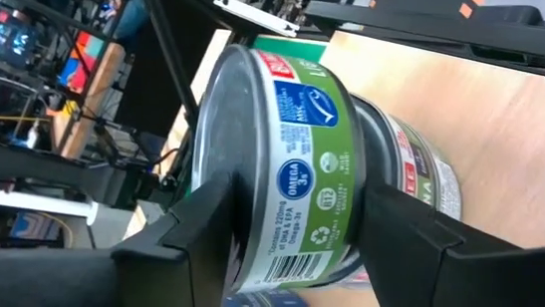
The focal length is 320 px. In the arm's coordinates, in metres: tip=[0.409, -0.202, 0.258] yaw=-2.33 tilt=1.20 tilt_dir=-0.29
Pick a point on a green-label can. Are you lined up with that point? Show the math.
Green-label can: at (281, 172)
Spot straight below the gripper: (290, 187)
Error right in the picture: about 0.016 m (measured parallel to the ground, though from here the point appears left of the landing spot)
Error up in the picture: about -0.008 m (measured parallel to the ground, though from here the point appears above the landing spot)
Picture right, in the arm's axes = (cos(yaw), sin(yaw)) = (cos(-2.33), sin(-2.33)) = (-0.688, -0.725)
Picture up, in the arm's axes = (-sin(yaw), cos(yaw)) = (0.725, -0.688)
Move = error right * picture right + error up * picture up = 0.016 * (-0.688, -0.725) + (-0.008) * (0.725, -0.688) = (-0.017, -0.006) m
New position = tip + move = (0.409, -0.202) + (-0.017, -0.006) = (0.392, -0.208) m
Distance to move = sqrt((-0.017)^2 + (-0.006)^2) = 0.018 m
Lined up (within 0.02 m)? 0.018 < 0.02, so yes
